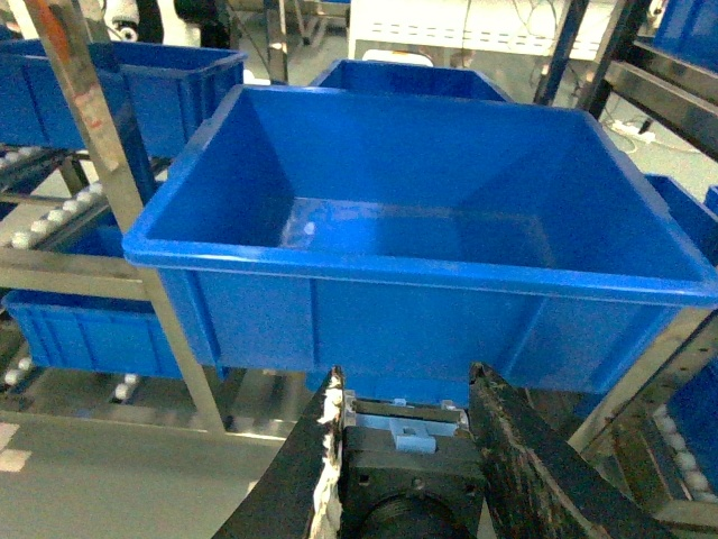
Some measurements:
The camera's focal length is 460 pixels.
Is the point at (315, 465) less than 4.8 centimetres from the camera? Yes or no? No
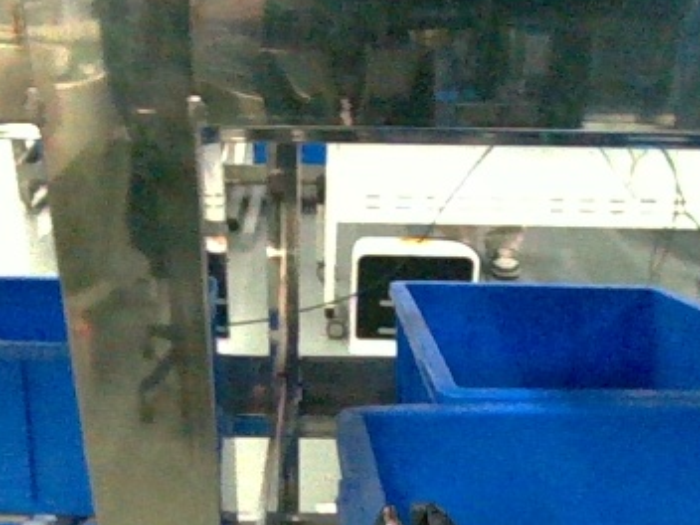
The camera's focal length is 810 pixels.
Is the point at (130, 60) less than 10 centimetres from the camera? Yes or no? No
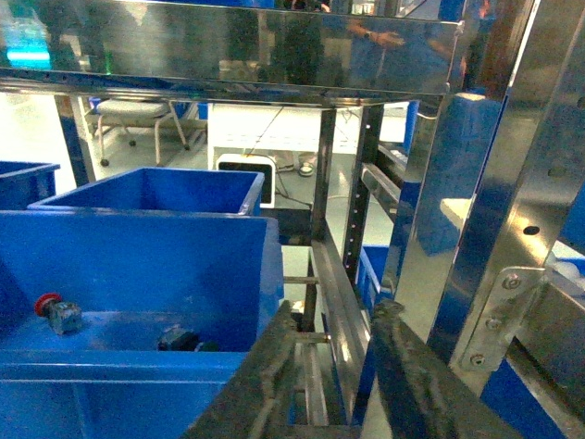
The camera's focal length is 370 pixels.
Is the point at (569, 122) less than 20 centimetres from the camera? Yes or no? No
